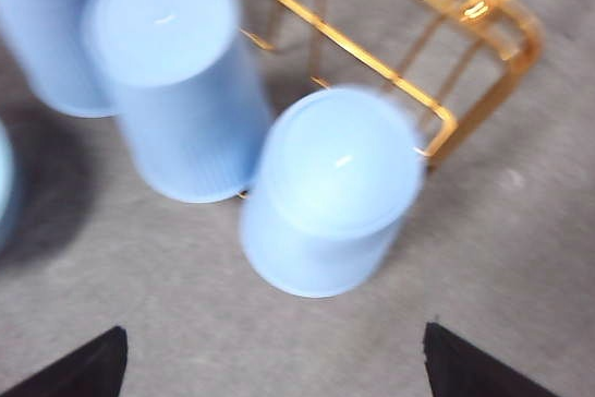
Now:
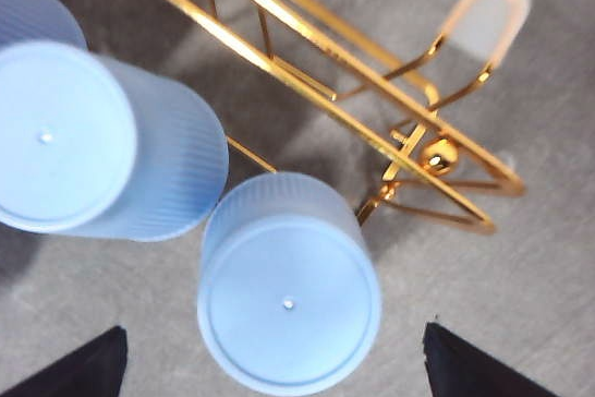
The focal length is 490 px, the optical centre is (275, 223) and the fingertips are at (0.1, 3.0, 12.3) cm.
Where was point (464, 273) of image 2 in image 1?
[478, 276]
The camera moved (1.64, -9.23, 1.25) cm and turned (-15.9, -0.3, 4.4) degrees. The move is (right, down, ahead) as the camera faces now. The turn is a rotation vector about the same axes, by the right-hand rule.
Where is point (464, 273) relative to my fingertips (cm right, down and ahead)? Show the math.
Same point in image 1: (478, 276)
Lens distortion: small
Without the rotation = (478, 276) rotated by (15.9, 0.3, -4.4) degrees = (482, 123)
Parallax in y = 123 − 273 = -150 px
Pixels from centre = 123 − 223 = -100 px
Depth = (focal length × move down − pixels from centre × move ahead) / parallax = (490 × (-9.23) − (-100) × 1.25) / (-150) = (-4522.7 − (-125)) / (-150) = -4397.7 / (-150) = 29.3 cm
Right of the camera = (x − centre x) × depth / focal length = (464 − 275) × 29.3 / 490 = 11.3 cm
Down from the camera = (y − centre y) × depth / focal length = (273 − 223) × 29.3 / 490 = 3.0 cm
From the fingertips = (right, down, depth) − fingertips = (11.3, 3.0, 29.3) − (0.1, 3.0, 12.3) = (11.2, 0.0, 17.0) cm
Between the fingers? no
